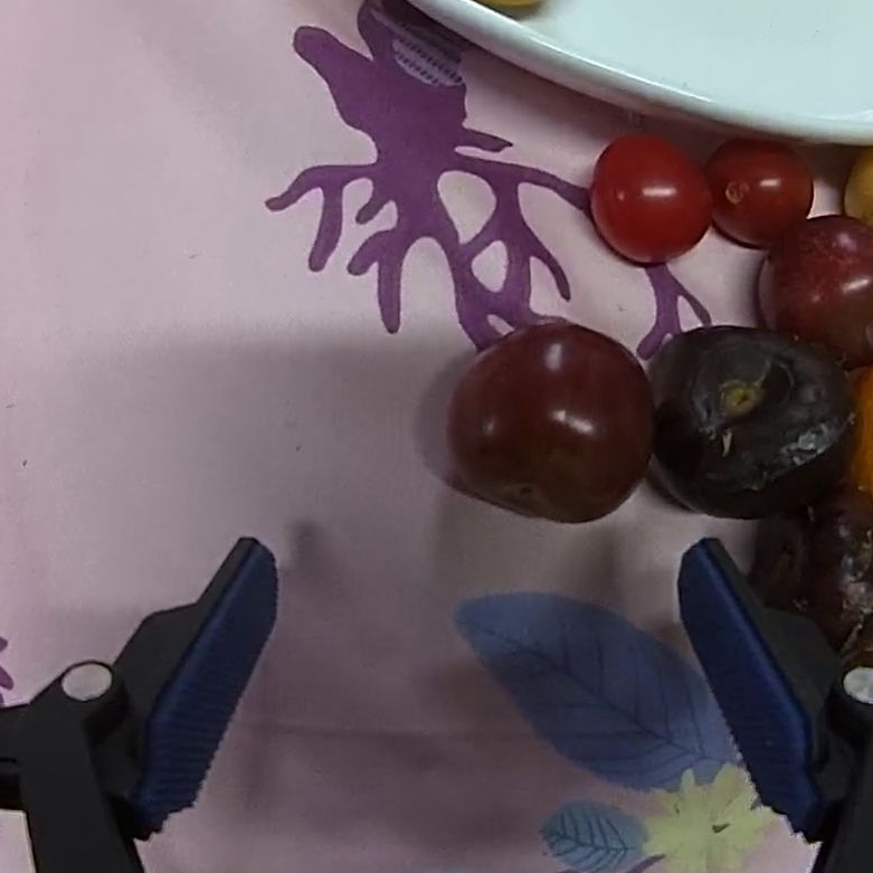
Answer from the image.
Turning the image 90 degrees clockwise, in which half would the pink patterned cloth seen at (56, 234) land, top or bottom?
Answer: top
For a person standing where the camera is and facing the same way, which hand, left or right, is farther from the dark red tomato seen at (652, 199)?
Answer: left
